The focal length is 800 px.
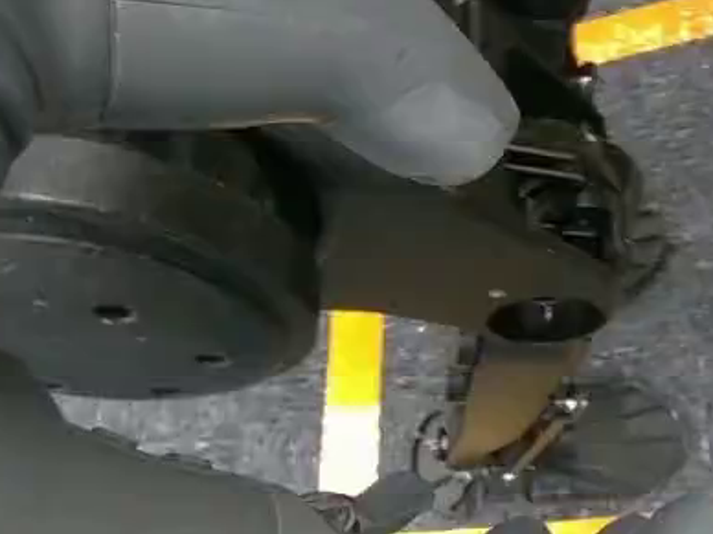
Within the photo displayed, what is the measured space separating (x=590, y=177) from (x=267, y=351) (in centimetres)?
13.8

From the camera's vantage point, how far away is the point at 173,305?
0.640 ft

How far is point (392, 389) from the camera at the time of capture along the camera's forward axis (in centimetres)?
80.4

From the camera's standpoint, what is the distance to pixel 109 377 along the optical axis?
232 mm

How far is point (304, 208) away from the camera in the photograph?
9.09 inches

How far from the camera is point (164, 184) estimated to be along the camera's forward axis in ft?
0.603

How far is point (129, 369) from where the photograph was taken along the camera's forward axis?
226mm

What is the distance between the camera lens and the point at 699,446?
2.023ft

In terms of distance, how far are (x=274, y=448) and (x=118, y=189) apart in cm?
69.4

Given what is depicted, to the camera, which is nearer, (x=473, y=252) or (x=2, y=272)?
(x=2, y=272)

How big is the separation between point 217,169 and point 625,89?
2.303 ft

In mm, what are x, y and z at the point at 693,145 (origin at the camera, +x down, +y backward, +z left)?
(-121, -740, -328)

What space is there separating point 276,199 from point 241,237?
2.8cm

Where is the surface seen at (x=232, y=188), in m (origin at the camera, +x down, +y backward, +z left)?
(-0.018, -0.199, 0.028)

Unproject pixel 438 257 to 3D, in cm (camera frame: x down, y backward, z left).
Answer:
(-0.3, -26.6, -2.8)

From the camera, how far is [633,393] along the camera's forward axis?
2.164ft

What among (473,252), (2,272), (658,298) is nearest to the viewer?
(2,272)

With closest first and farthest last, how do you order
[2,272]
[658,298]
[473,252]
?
[2,272], [473,252], [658,298]

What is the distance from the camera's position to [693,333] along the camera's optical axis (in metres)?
0.661

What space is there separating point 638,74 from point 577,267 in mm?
611

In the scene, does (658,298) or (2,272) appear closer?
(2,272)

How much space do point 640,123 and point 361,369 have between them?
15.02 inches

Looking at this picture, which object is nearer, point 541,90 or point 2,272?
point 2,272
